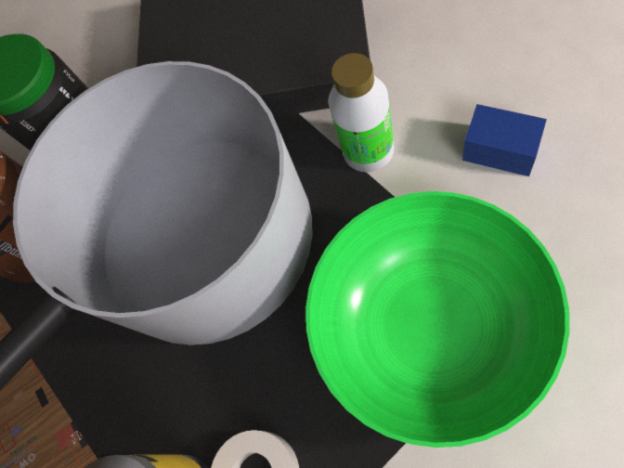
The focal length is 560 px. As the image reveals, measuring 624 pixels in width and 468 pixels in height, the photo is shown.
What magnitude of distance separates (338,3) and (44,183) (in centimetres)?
30.3

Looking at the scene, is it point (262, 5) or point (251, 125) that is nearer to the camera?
point (251, 125)

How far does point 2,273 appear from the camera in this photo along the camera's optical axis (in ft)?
1.607

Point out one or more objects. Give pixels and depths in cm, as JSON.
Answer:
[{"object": "pot", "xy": [149, 221], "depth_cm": 51.6}, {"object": "bowl", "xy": [437, 318], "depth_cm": 43.2}, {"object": "bottle", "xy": [361, 113], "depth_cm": 41.7}, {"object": "block", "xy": [503, 139], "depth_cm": 44.5}]

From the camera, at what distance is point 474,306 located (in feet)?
1.409

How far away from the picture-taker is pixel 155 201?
1.715ft

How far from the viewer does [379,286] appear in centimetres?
44.8

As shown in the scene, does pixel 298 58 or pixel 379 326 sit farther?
pixel 298 58

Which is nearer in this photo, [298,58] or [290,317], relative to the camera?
[290,317]

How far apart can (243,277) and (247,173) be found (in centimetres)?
16.2

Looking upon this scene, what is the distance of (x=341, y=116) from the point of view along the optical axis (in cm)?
42.5

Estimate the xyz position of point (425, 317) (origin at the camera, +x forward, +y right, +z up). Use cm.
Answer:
(43.4, 9.0, -6.6)

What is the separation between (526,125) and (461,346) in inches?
7.38

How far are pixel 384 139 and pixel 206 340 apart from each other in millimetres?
219

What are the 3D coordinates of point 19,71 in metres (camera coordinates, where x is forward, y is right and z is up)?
(0.425, -0.217, 0.120)

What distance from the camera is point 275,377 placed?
1.460ft

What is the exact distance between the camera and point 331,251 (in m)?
0.419

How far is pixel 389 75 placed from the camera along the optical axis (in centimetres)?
53.0
